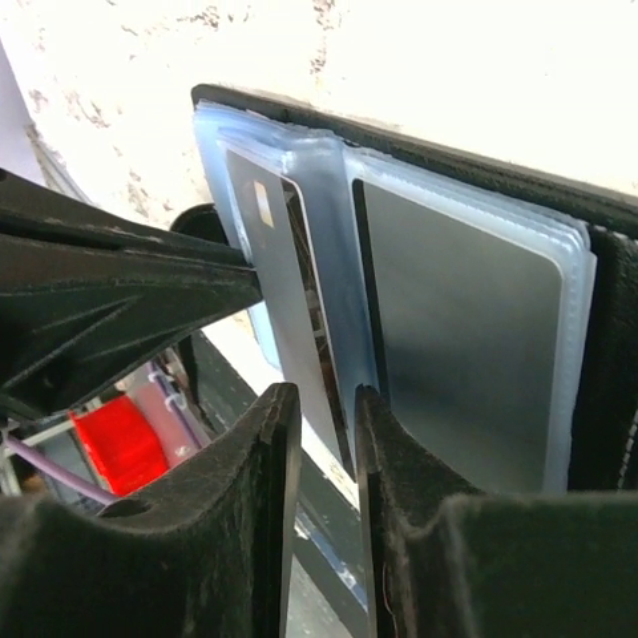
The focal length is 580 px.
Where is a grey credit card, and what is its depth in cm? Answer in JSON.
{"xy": [266, 196], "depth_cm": 14.2}
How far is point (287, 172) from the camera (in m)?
0.125
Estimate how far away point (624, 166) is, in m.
0.078
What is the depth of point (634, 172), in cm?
7.7
